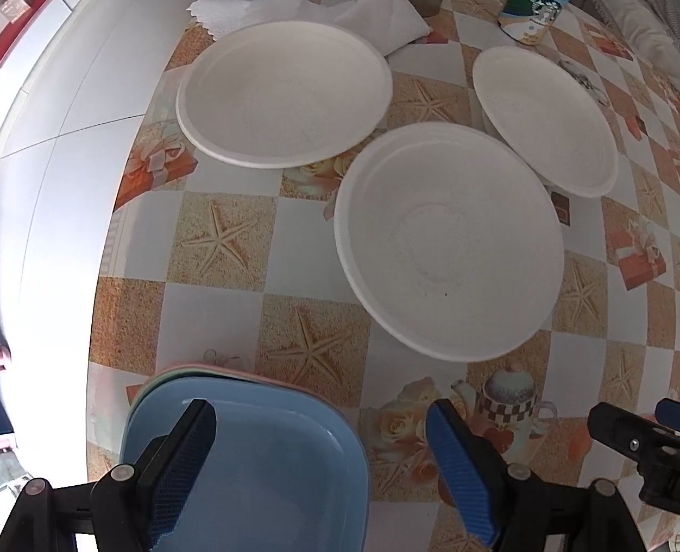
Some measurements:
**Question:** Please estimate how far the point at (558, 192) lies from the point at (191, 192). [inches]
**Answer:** 11.9 inches.

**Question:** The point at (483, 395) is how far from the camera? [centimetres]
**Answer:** 21.3 centimetres.

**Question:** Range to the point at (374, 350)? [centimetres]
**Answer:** 21.6 centimetres.

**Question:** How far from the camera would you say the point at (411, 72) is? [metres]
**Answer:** 0.257 metres.

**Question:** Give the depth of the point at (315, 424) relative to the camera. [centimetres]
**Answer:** 18.6 centimetres.

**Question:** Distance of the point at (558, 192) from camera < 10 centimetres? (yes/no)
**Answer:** No.

